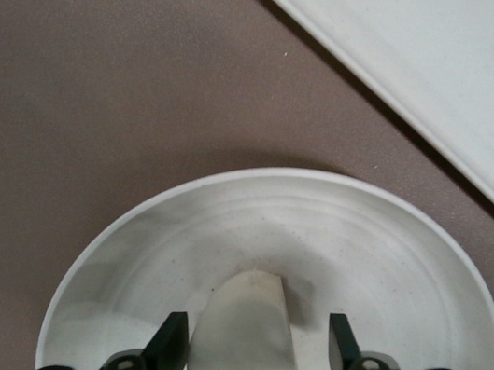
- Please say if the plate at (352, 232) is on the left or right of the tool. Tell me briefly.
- Aligning the TCP with the plate at (352, 232) requires a shift to the right.
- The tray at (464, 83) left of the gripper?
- no
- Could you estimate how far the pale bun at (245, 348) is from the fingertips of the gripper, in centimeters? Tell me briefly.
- From the end effector fingertips to the pale bun at (245, 348) it is 3.5cm.
